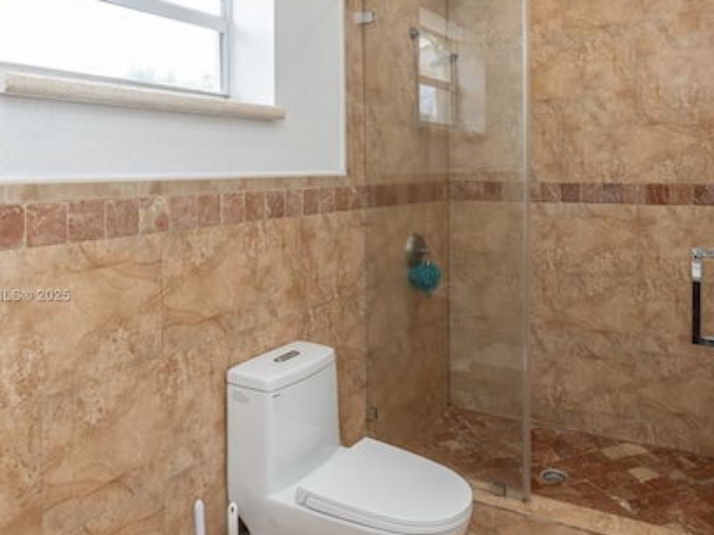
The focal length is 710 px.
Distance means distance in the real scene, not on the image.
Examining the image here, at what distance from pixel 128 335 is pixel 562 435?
223cm

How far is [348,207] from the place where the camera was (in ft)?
8.67

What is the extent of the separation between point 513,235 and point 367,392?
0.83 m

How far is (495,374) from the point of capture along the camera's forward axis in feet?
8.62

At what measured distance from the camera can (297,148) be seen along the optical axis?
2384mm

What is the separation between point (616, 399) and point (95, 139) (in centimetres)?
253

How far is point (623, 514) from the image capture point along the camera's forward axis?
244cm

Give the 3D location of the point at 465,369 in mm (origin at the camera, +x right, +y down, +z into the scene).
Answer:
(421, 393, 2703)

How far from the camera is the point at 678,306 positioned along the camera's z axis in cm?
303

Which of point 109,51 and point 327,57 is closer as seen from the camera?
point 109,51

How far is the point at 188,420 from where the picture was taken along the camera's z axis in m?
1.97

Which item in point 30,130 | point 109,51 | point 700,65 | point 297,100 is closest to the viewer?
point 30,130

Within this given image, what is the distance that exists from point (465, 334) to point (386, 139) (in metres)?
0.81

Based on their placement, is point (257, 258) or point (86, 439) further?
point (257, 258)

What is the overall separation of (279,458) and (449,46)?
156 centimetres

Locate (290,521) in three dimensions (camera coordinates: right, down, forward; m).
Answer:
(-0.19, 0.72, 1.99)

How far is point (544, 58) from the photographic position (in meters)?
3.28

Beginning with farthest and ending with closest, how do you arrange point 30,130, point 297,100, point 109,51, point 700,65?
point 700,65 → point 297,100 → point 109,51 → point 30,130

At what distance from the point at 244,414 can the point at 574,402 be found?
1.89 m

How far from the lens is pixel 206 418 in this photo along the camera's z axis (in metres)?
2.02

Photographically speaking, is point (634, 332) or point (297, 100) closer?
point (297, 100)

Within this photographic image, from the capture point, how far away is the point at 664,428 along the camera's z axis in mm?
3106

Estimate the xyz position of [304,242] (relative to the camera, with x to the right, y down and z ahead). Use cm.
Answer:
(-17, -8, 240)
